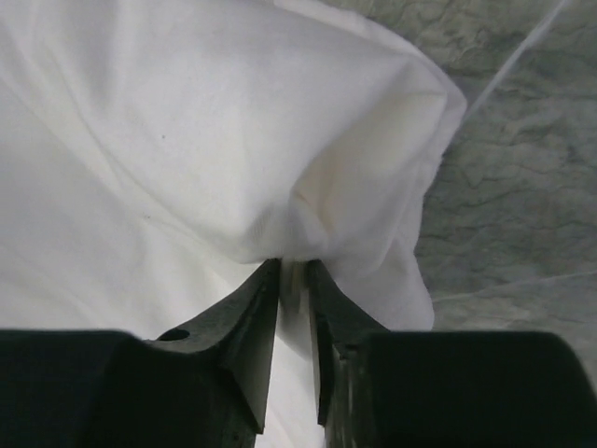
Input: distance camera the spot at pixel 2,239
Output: 17.0 cm.
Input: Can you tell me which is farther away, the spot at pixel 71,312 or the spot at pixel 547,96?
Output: The spot at pixel 71,312.
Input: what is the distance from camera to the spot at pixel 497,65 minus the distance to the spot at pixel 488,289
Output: -3.7 cm.
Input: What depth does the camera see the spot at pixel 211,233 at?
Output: 14.5 cm.
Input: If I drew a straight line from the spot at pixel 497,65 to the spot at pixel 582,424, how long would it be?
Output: 11.8 cm.
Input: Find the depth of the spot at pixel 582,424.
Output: 2.9 cm.
